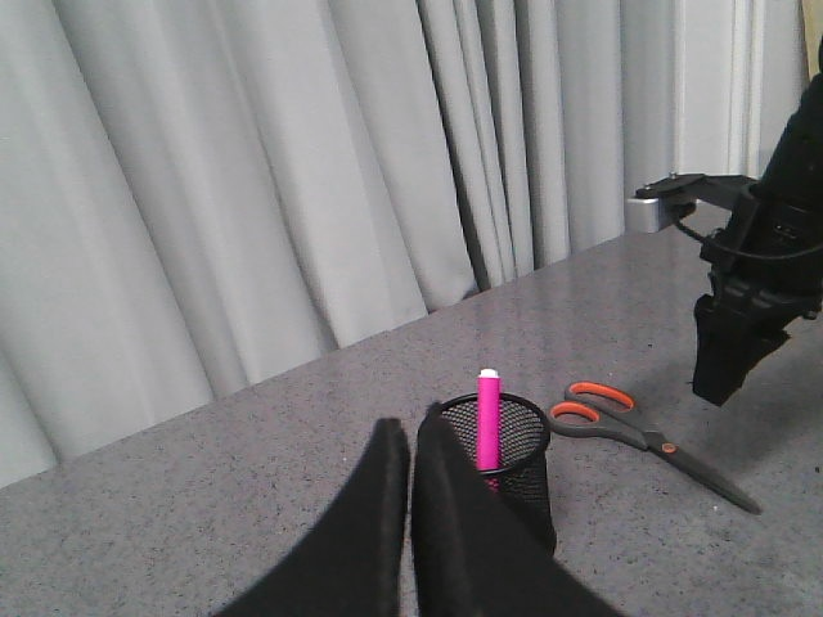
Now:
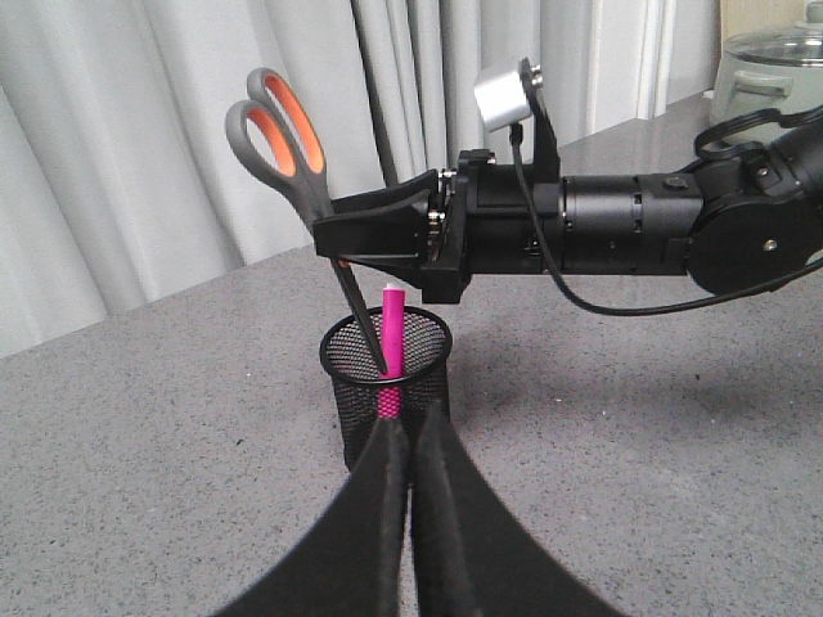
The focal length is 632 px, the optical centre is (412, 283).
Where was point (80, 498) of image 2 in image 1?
[189, 581]
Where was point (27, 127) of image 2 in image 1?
[152, 228]
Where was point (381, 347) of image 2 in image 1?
[477, 435]
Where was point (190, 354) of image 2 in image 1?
[289, 437]
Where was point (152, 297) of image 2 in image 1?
[254, 380]
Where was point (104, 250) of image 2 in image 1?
[213, 336]
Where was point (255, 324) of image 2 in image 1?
[349, 407]
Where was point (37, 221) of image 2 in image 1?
[157, 312]
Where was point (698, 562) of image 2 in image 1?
out of view
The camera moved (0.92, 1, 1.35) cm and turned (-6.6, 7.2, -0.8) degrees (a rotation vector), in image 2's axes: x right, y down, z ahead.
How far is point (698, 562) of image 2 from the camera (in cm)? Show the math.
Match in image 1: out of view, so can't triangulate
Estimated depth ≈ 37.0 cm
